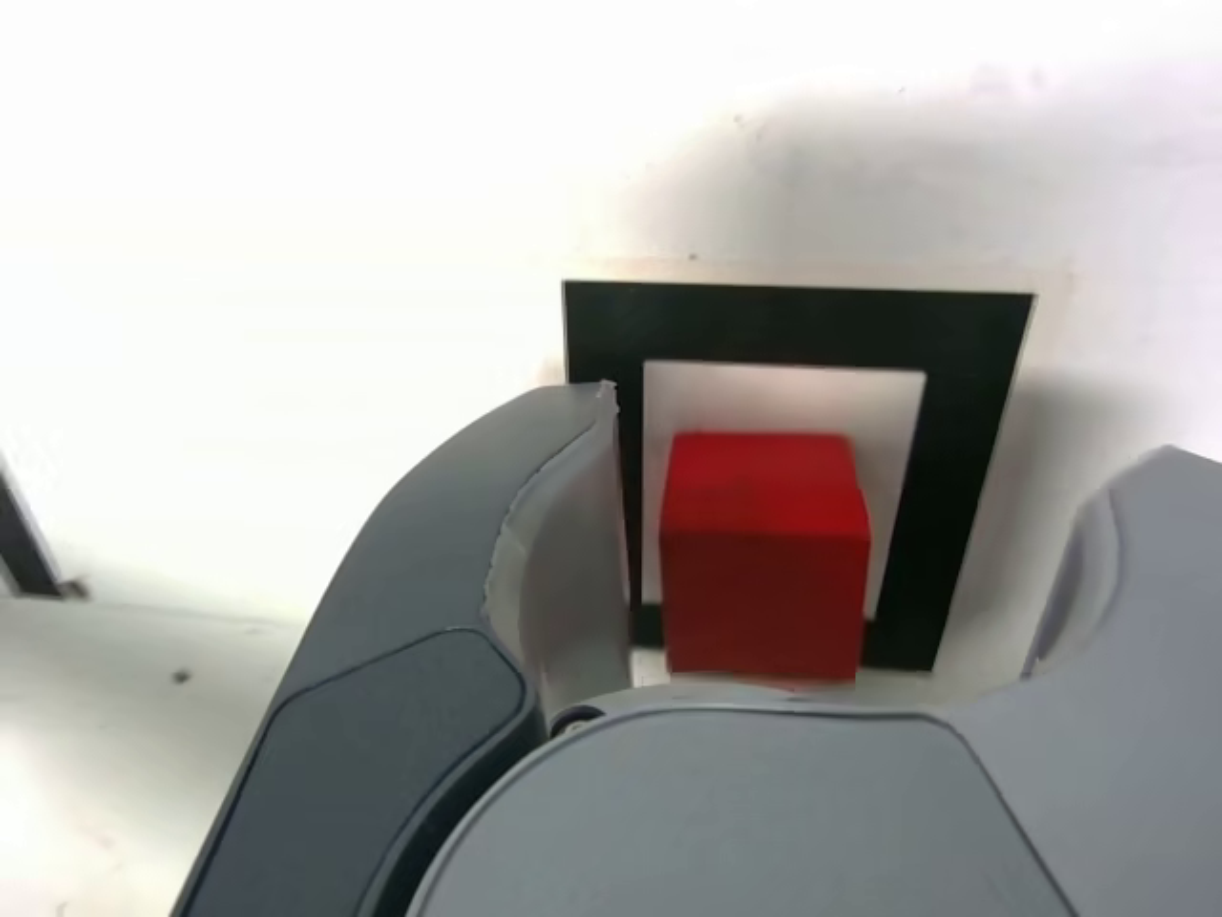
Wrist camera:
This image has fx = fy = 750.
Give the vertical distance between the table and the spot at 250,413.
Around 0.0 cm
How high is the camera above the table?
Around 15.8 cm
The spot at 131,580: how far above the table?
Around 0.0 cm
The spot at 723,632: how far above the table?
Around 3.7 cm
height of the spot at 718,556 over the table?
Around 3.7 cm
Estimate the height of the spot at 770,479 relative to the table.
Around 1.9 cm
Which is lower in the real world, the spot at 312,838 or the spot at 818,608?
The spot at 818,608
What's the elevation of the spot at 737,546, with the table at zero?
Around 3.7 cm
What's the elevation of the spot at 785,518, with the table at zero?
Around 3.2 cm
